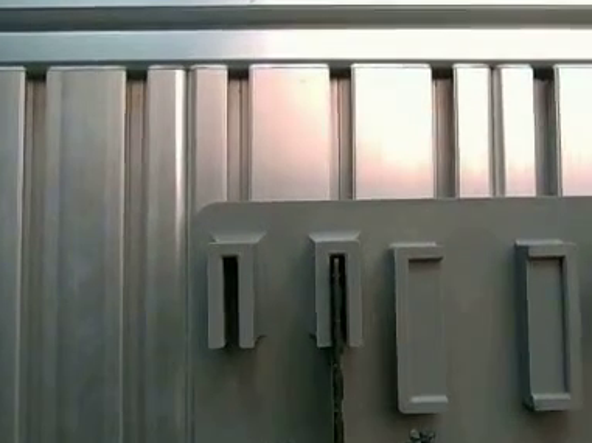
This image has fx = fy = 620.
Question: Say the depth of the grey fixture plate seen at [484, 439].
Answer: around 9.0in

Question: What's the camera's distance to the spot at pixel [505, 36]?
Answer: around 9.3in

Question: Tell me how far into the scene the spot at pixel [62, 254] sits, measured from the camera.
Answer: around 9.2in

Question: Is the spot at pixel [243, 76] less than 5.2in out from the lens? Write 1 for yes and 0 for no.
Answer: 0

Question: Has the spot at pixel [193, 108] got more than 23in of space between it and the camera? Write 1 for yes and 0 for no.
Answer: 0

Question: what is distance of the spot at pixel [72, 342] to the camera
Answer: around 9.2in

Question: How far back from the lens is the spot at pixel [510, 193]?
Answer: around 9.2in

